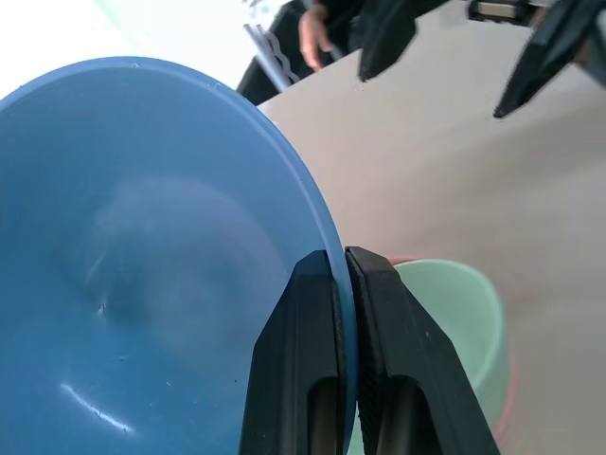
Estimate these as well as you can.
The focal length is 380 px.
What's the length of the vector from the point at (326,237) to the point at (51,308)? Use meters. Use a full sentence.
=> The 3D distance between the point at (326,237) and the point at (51,308) comes to 0.118 m.
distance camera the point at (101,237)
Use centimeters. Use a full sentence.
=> Seen from the camera, the point at (101,237) lies at a depth of 13.7 cm.
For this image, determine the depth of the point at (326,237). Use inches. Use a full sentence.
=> Seen from the camera, the point at (326,237) lies at a depth of 3.0 in.
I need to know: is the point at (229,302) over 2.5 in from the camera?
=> yes
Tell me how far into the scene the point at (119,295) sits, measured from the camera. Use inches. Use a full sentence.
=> Measured from the camera, the point at (119,295) is 5.6 in away.
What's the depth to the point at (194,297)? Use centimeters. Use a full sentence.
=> Seen from the camera, the point at (194,297) lies at a depth of 13.2 cm.
